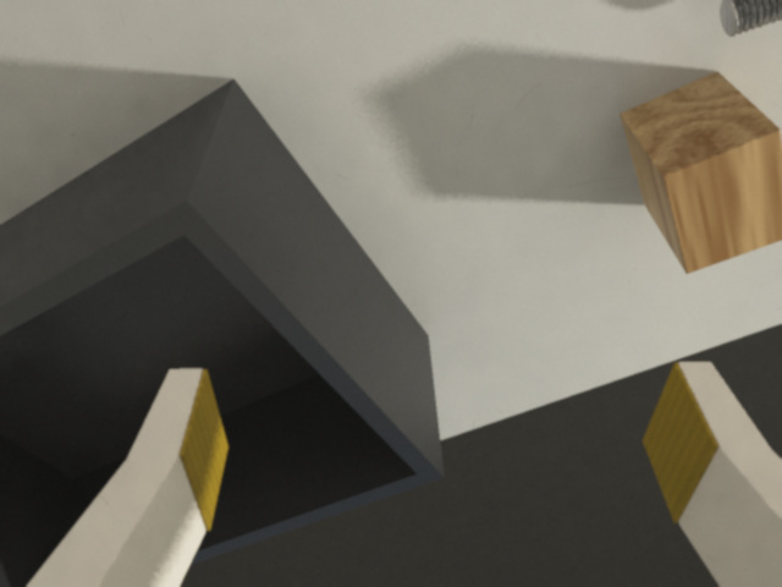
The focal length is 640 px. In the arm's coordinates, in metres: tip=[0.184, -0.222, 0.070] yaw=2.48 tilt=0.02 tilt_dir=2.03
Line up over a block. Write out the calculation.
Block: at (708, 170)
Spot straight below the gripper: (403, 96)
Offset right in the picture ~ 0.092 m
Offset up in the picture ~ -0.006 m
Picture right, in the arm's axes = (cos(yaw), sin(yaw)) = (cos(2.48), sin(2.48)) = (-0.789, 0.614)
Picture up, in the arm's axes = (-sin(yaw), cos(yaw)) = (-0.614, -0.789)
Move = offset right * picture right + offset up * picture up = 0.092 * (-0.789, 0.614) + (-0.006) * (-0.614, -0.789) = (-0.069, 0.061) m
Target = tip + move = (0.184, -0.222) + (-0.069, 0.061) = (0.115, -0.161) m
Length of the move = sqrt((-0.069)**2 + 0.061**2) = 0.092 m
Lined up to begin with (within 0.02 m)? 0.092 >= 0.02, so no
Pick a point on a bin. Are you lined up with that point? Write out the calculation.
Bin: at (198, 319)
Spot straight below the gripper: (403, 96)
Offset right in the picture ~ -0.090 m
Offset up in the picture ~ -0.101 m
Picture right, in the arm's axes = (cos(yaw), sin(yaw)) = (cos(2.48), sin(2.48)) = (-0.789, 0.614)
Picture up, in the arm's axes = (-sin(yaw), cos(yaw)) = (-0.614, -0.789)
Move = offset right * picture right + offset up * picture up = -0.090 * (-0.789, 0.614) + (-0.101) * (-0.614, -0.789) = (0.133, 0.024) m
Target = tip + move = (0.184, -0.222) + (0.133, 0.024) = (0.317, -0.198) m
Length of the move = sqrt(0.133**2 + 0.024**2) = 0.135 m
Lined up (within 0.02 m)? 0.135 >= 0.02, so no
